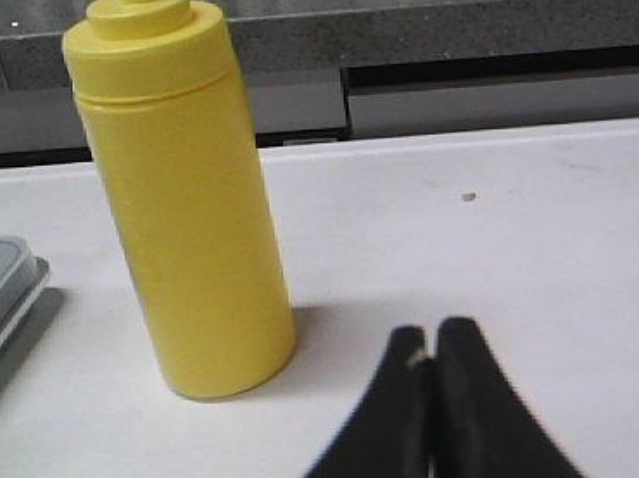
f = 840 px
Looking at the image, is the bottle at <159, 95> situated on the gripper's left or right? From what I can see, left.
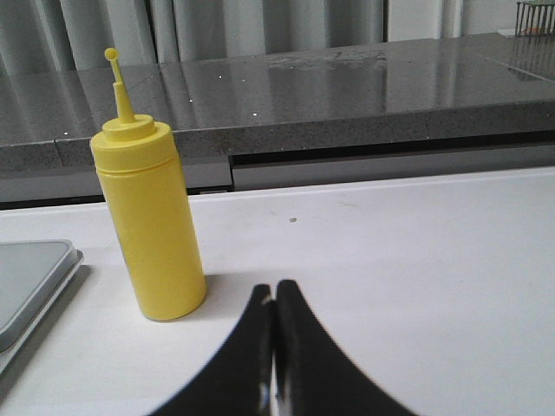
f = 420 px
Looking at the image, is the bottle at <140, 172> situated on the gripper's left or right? From what I can see, left.
